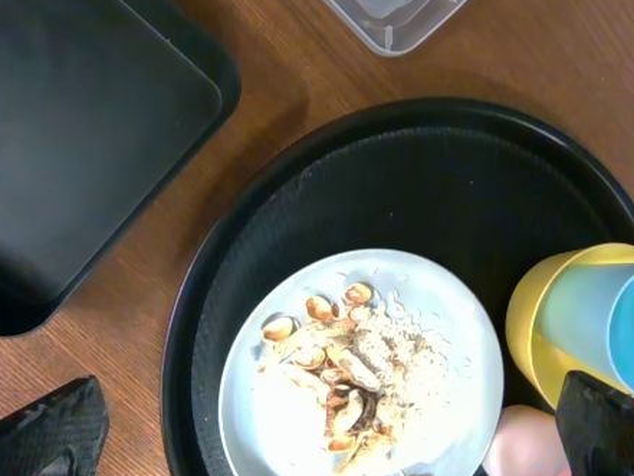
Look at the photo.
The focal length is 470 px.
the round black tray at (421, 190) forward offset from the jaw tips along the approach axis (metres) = 0.226
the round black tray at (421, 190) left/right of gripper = right
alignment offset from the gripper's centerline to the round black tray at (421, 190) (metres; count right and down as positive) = [0.058, 0.041]
